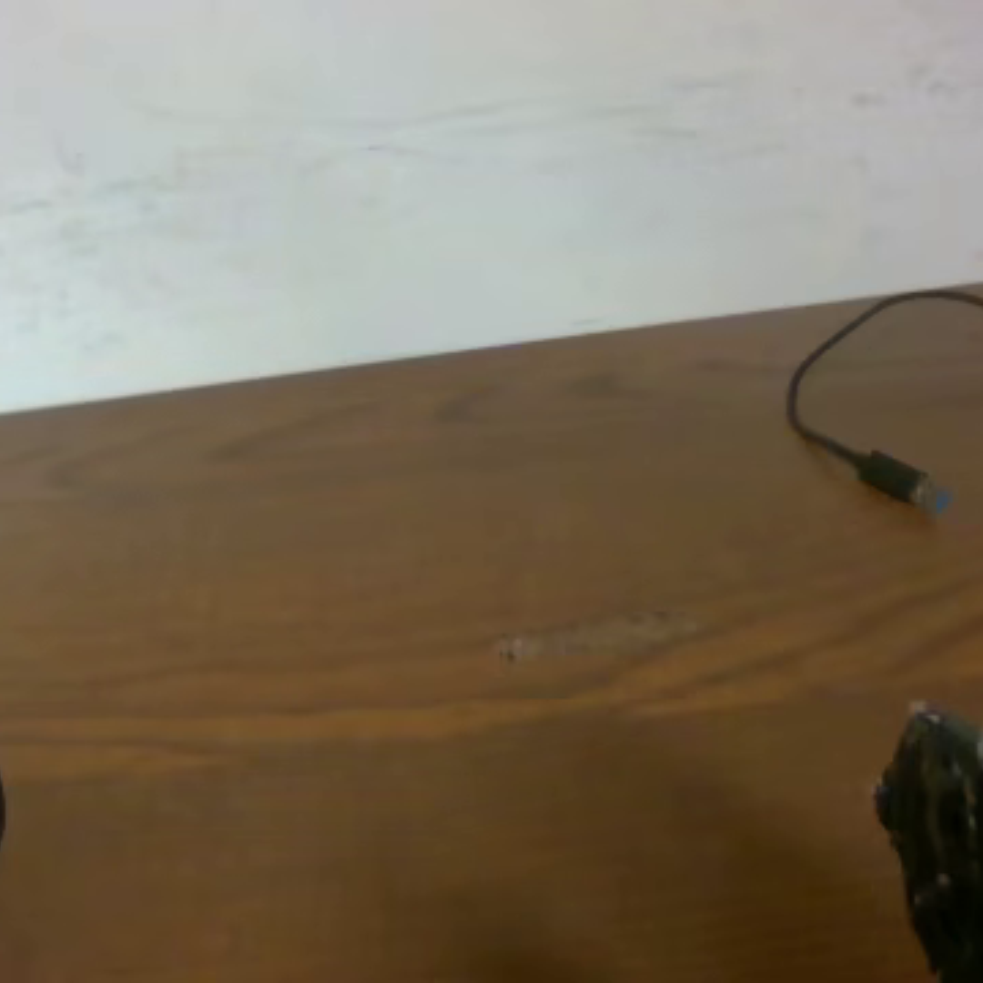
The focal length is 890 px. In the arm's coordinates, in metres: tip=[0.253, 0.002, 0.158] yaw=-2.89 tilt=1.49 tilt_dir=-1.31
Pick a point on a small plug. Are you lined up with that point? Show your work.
Small plug: pixel (891, 476)
Where the gripper would land if lowered vertically: below the image
Offset right in the image ~ 0.194 m
Offset up in the image ~ 0.298 m
Image right, in the arm's axes = (cos(yaw), sin(yaw)) = (cos(-2.89), sin(-2.89)) = (-0.969, -0.249)
Image up, in the arm's axes = (-sin(yaw), cos(yaw)) = (0.249, -0.969)
Move = offset right * image right + offset up * image up = 0.194 * (-0.969, -0.249) + 0.298 * (0.249, -0.969) = (-0.114, -0.337) m
Target = tip + move = (0.253, 0.002) + (-0.114, -0.337) = (0.139, -0.335) m
Distance to move = sqrt((-0.114)**2 + (-0.337)**2) = 0.356 m
Lined up (within 0.02 m)? 0.356 >= 0.02, so no
